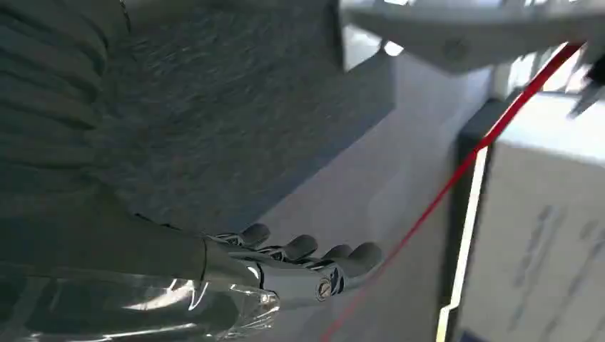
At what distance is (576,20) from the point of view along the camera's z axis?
31.26 inches

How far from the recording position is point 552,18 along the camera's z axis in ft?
2.695
